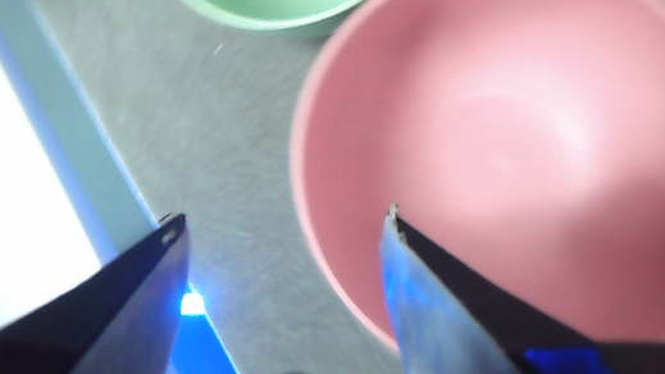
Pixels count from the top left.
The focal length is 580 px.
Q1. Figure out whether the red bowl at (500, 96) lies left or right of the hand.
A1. For the red bowl at (500, 96), it's right.

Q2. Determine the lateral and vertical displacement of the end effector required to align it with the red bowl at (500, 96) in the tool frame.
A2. You'd move 105 mm to the right and 21 mm down.

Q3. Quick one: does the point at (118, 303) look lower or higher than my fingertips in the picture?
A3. In the picture, the point at (118, 303) appears lower than the fingertips.

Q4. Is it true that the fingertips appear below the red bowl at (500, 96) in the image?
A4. Yes.

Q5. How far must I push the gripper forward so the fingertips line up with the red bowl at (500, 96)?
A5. 152 mm from the fingertips.

